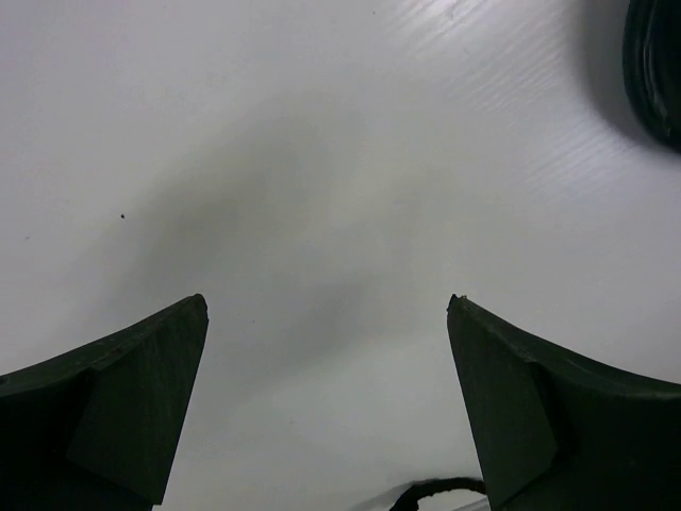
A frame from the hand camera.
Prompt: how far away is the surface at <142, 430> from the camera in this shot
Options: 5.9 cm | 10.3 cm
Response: 10.3 cm

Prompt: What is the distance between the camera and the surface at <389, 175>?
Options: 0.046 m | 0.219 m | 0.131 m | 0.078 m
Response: 0.219 m

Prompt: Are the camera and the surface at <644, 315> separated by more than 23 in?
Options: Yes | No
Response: No

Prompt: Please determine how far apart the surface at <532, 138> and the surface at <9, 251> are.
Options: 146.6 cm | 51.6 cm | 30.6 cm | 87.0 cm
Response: 30.6 cm

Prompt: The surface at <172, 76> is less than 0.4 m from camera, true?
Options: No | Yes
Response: Yes

